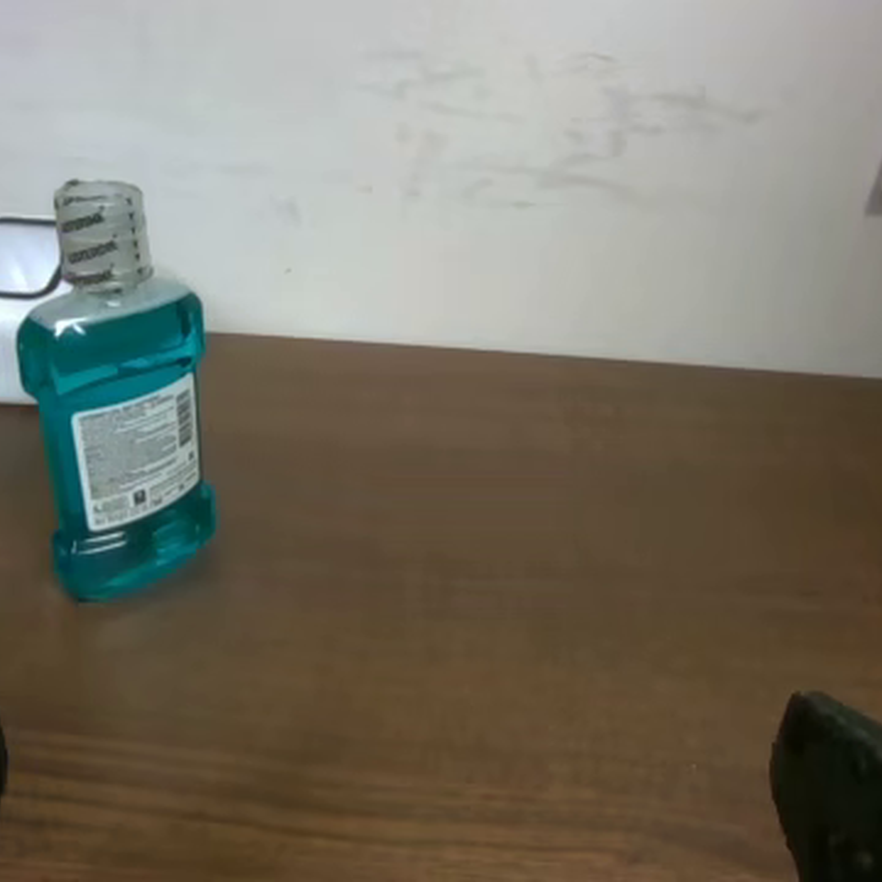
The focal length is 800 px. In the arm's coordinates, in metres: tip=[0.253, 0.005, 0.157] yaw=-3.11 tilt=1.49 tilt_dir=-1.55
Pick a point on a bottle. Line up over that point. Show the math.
Bottle: at (111, 341)
Where the gripper would land: below the image
Offset right in the image ≈ -0.103 m
Offset up in the image ≈ 0.218 m
Image right, in the arm's axes = (cos(yaw), sin(yaw)) = (cos(-3.11), sin(-3.11)) = (-1.000, -0.032)
Image up, in the arm's axes = (-sin(yaw), cos(yaw)) = (0.032, -1.000)
Move = offset right × image right + offset up × image up = -0.103 × (-1.000, -0.032) + 0.218 × (0.032, -1.000) = (0.110, -0.215) m
New position = tip + move = (0.253, 0.005) + (0.110, -0.215) = (0.363, -0.210) m
Distance to move = √(0.110² + (-0.215)²) = 0.242 m
Lined up already (within 0.02 m)? 0.242 ≥ 0.02, so no
